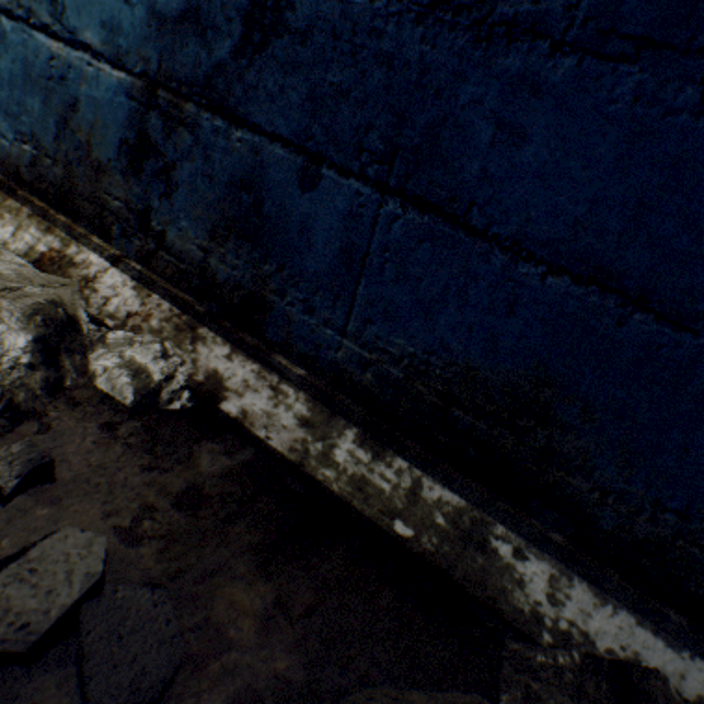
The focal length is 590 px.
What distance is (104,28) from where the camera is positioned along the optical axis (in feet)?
4.86

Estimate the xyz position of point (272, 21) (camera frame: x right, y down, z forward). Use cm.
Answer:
(-16, -67, 116)

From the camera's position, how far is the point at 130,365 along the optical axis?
144 centimetres

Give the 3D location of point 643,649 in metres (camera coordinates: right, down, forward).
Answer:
(0.48, 0.48, 0.95)

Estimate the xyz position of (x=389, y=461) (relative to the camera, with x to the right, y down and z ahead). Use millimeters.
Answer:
(82, 211, 1208)

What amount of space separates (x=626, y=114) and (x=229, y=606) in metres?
0.97

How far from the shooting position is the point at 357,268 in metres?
1.18

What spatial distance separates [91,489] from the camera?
1165 millimetres

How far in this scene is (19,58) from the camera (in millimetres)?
1734

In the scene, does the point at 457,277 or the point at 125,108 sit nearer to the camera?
the point at 457,277

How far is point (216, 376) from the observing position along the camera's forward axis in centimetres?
142

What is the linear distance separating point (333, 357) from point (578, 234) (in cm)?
58

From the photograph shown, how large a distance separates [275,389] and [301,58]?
690mm

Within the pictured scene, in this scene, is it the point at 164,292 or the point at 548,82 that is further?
the point at 164,292

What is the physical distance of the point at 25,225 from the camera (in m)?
1.82

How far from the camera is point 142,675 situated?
868 millimetres

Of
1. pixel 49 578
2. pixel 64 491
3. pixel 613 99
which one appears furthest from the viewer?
pixel 64 491

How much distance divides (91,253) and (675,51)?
4.87 ft

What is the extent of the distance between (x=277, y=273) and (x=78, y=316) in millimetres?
575

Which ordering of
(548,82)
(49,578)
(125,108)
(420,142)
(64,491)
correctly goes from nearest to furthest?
(548,82)
(49,578)
(420,142)
(64,491)
(125,108)

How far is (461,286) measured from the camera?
105 cm

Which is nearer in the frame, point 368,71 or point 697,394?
point 697,394

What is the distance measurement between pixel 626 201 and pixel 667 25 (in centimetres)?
25
